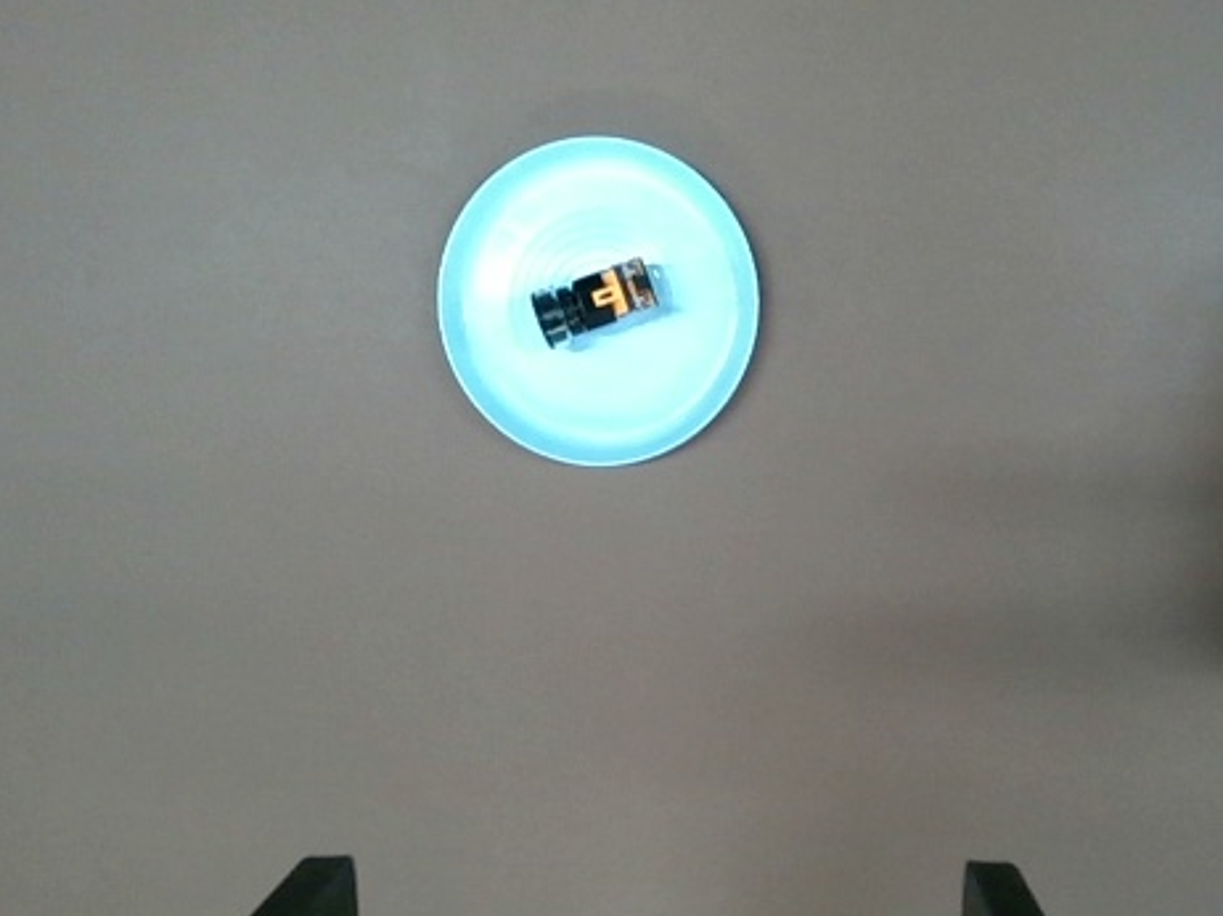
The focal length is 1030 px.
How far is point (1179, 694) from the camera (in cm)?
63.1
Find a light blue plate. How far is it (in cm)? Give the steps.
Pixel: (578, 207)
Edge pixels: (598, 138), (598, 464)
Span in the image = 464 - 138 = 326 px
Physical span: about 18.4 cm
Distance from the camera = focal length * physical span / span in the image = 1030 * 18.4 / 326 = 58.1 cm
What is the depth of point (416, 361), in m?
0.615
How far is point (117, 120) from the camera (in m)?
0.598
